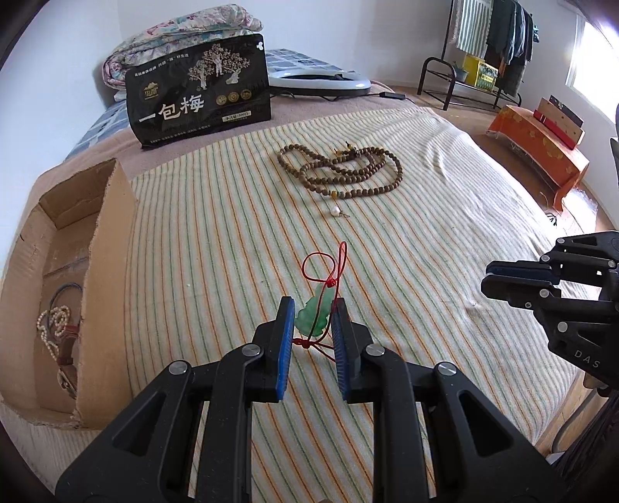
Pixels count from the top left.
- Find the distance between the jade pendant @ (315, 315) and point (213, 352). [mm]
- 78 mm
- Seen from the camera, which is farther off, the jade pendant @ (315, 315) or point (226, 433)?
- the jade pendant @ (315, 315)
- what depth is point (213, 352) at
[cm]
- 14.0 cm
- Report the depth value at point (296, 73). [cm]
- 52.3 cm
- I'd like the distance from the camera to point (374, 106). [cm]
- 40.4 cm
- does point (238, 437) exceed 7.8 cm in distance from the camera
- no
